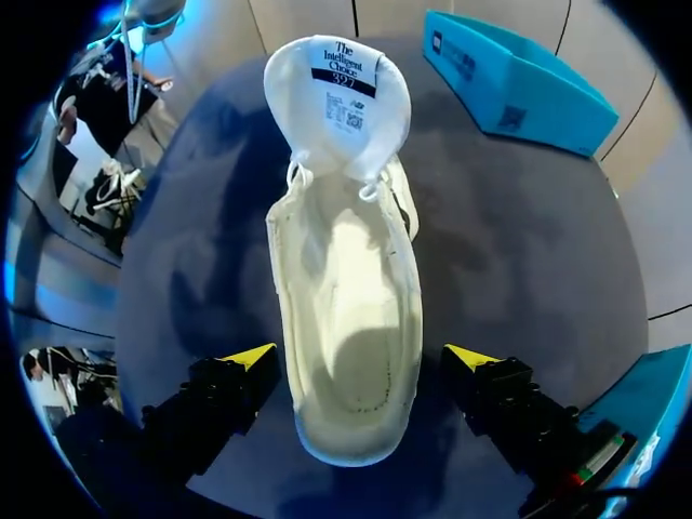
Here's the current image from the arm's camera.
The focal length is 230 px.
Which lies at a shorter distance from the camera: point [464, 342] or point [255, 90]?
Point [464, 342]
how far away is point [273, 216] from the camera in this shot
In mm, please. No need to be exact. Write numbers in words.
Ninety-five millimetres
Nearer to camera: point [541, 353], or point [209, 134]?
Point [541, 353]
